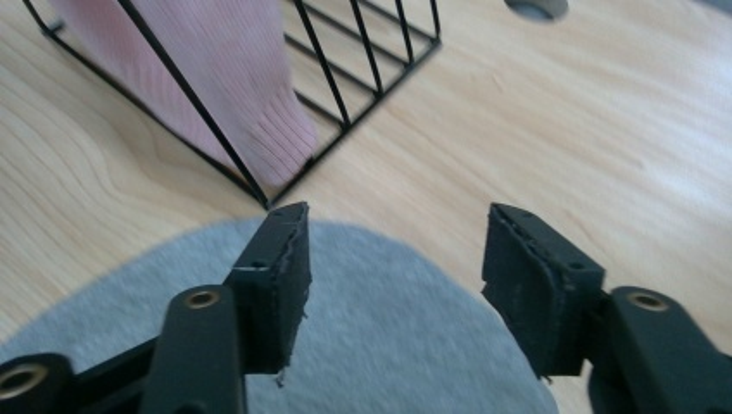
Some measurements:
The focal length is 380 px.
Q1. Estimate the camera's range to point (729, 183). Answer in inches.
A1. about 8.4 inches

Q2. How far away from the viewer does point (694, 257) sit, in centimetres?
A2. about 19.0 centimetres

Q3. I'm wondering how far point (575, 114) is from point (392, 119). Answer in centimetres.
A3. about 11.4 centimetres

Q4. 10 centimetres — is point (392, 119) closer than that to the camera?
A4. nope

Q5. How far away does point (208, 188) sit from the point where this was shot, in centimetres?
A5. about 19.0 centimetres

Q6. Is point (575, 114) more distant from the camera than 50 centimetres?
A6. nope

